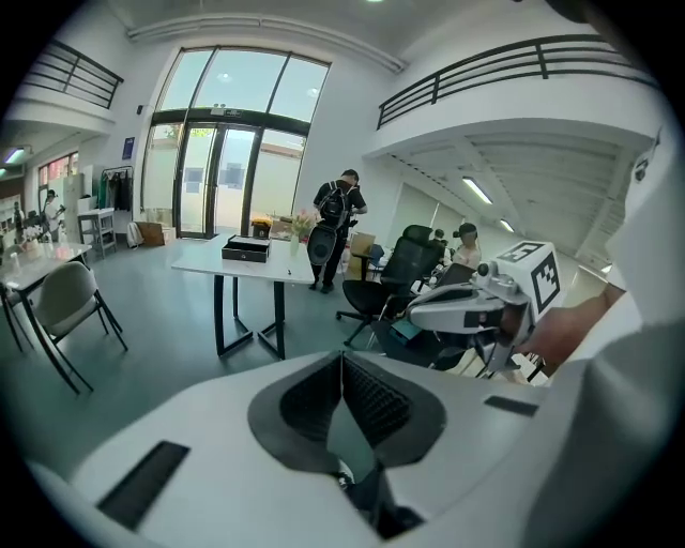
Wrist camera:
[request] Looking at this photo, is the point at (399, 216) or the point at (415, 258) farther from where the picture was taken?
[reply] the point at (399, 216)
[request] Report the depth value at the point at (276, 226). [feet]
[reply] 9 ft
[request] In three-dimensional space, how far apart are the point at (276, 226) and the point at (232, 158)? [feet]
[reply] 6 ft
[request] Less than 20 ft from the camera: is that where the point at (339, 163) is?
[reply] yes
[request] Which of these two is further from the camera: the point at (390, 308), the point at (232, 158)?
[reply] the point at (232, 158)
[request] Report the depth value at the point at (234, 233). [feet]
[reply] 10 ft
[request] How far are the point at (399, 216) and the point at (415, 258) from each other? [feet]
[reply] 10 ft
